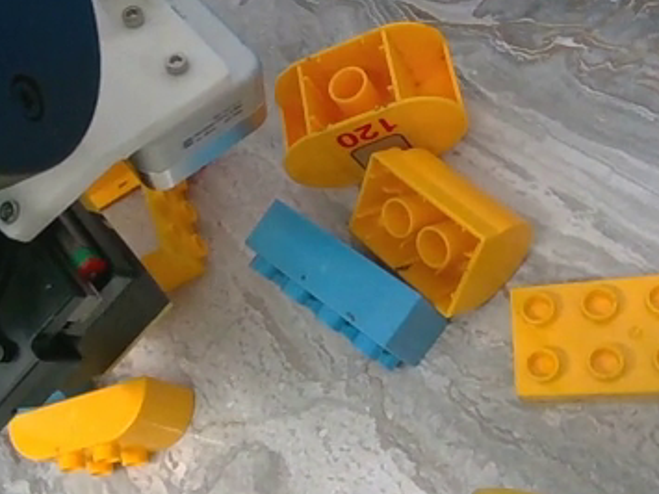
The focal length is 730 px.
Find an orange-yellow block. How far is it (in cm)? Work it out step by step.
Pixel: (604, 337)
Endpoints: (607, 279), (613, 394)
Apparent span = √((613 − 607)² + (394 − 279)²) = 115 px
Actual span ≈ 3.1 cm
Distance = focal length × actual span ÷ apparent span = 730 × 3.1 ÷ 115 = 19.7 cm
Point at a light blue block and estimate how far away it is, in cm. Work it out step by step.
Pixel: (316, 268)
Endpoints: (259, 224), (427, 350)
Apparent span = √((427 − 259)² + (350 − 224)²) = 210 px
Actual span ≈ 6.8 cm
Distance = focal length × actual span ÷ apparent span = 730 × 6.8 ÷ 210 = 23.6 cm
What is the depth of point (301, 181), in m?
0.259
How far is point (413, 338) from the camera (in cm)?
22.1
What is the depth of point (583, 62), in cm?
24.3
